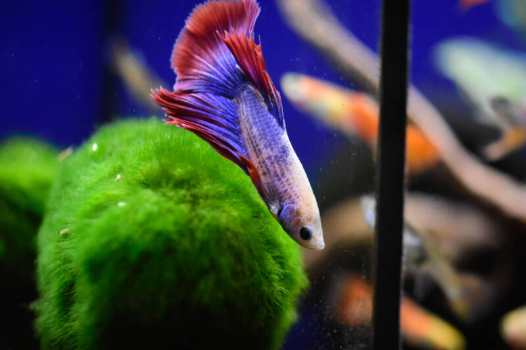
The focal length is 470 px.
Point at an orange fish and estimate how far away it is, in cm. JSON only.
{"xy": [355, 116], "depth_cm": 13.6}
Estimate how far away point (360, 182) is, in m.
0.136
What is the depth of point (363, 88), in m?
0.132
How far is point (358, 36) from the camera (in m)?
0.130
